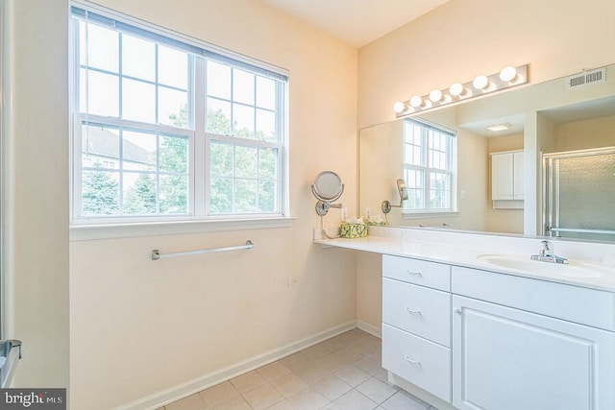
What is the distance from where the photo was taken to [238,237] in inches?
77.1

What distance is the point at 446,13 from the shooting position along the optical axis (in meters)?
2.08

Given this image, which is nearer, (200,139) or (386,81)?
(200,139)

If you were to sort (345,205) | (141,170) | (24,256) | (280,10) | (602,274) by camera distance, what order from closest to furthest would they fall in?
(24,256), (602,274), (141,170), (280,10), (345,205)

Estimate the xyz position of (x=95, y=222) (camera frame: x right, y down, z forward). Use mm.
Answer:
(-1106, 90, 1483)

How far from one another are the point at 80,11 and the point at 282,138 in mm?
1318

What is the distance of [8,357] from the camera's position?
52 centimetres

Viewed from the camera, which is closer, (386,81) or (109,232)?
(109,232)

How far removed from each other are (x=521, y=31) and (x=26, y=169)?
7.93ft

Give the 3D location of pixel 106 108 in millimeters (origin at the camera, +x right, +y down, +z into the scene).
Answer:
(-1082, -522, 1527)

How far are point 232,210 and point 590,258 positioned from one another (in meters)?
2.09

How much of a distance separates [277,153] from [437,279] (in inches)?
55.8

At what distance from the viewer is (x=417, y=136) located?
2.30 m

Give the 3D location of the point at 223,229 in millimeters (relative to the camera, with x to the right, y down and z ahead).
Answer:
(-556, 165, 1879)

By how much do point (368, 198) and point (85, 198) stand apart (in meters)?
2.07

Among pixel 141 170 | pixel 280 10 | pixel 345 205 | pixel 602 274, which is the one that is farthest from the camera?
pixel 345 205

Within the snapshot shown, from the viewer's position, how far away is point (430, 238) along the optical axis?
2199 millimetres

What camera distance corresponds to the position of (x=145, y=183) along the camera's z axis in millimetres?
1651

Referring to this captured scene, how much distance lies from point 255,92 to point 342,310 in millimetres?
2014

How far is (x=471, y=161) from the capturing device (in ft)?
6.58

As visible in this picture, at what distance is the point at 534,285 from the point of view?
4.04 feet

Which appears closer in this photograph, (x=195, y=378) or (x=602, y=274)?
(x=602, y=274)

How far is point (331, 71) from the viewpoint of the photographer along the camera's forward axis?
2.50m
